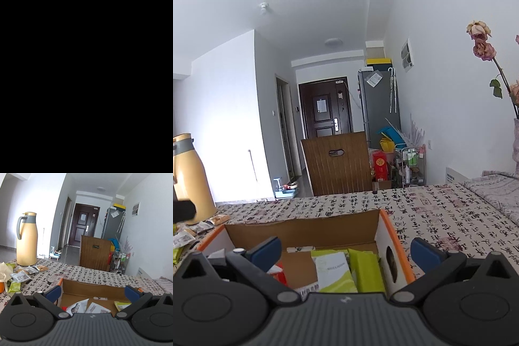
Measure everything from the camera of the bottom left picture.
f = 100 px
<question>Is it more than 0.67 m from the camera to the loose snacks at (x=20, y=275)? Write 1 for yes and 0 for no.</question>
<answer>0</answer>
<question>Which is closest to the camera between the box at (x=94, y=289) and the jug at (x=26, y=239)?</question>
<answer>The box.</answer>
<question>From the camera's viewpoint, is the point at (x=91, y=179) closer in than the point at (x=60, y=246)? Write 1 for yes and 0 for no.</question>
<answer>1</answer>
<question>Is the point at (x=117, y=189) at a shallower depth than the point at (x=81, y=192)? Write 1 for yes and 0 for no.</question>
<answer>1</answer>
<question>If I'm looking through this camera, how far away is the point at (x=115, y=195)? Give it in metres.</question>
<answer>3.33 m.</answer>
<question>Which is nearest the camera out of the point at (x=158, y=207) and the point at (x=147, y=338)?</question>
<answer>The point at (x=147, y=338).</answer>
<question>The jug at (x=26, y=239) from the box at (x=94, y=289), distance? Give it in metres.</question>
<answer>0.44 m.</answer>
